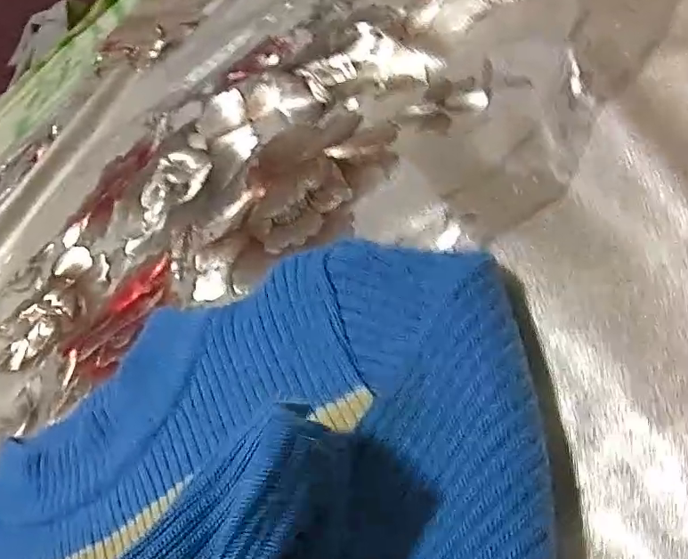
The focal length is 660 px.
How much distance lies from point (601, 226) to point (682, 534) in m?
0.100

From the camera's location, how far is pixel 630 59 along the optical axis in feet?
0.762

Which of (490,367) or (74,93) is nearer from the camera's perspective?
(490,367)

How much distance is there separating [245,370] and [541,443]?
116 mm

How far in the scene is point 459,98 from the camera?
291 mm

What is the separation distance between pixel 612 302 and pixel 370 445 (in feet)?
0.272

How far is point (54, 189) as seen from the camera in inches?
22.38

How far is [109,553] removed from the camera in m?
0.222

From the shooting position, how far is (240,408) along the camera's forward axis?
0.750 feet

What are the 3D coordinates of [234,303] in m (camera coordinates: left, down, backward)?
(0.043, 0.009, -0.263)

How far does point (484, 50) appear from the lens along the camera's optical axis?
0.984 ft

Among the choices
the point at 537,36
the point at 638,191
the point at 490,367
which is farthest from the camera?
the point at 537,36

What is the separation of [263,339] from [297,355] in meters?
0.019

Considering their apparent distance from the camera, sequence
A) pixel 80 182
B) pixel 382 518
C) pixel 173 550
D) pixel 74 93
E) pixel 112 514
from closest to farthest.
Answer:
pixel 173 550 → pixel 382 518 → pixel 112 514 → pixel 80 182 → pixel 74 93

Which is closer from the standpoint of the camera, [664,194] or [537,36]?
[664,194]

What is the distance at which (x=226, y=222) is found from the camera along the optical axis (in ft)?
1.098

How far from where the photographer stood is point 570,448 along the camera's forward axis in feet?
0.550

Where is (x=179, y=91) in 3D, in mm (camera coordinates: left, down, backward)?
(126, -157, -515)

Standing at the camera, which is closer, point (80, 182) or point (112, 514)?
point (112, 514)

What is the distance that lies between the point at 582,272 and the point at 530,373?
0.041 metres

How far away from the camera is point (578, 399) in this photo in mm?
174

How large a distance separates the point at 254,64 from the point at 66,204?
0.668 ft

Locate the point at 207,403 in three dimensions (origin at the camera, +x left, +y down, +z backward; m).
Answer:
(0.050, 0.045, -0.238)
